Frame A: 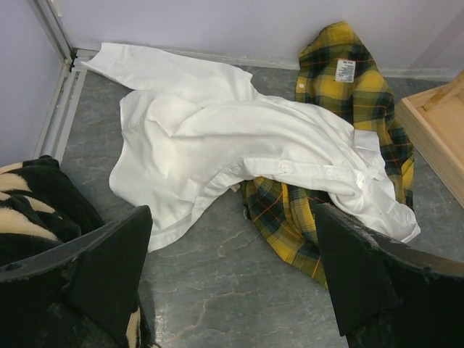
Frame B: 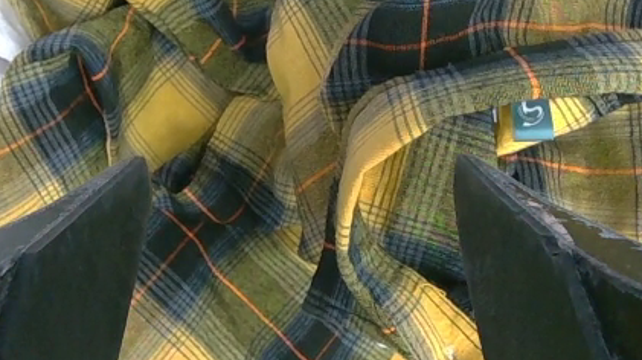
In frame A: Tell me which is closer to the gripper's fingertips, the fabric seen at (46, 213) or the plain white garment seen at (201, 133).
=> fabric
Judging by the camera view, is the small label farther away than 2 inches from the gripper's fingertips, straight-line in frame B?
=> Yes
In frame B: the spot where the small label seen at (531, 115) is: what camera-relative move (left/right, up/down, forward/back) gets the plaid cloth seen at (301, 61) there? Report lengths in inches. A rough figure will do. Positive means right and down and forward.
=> 4, 1, -2
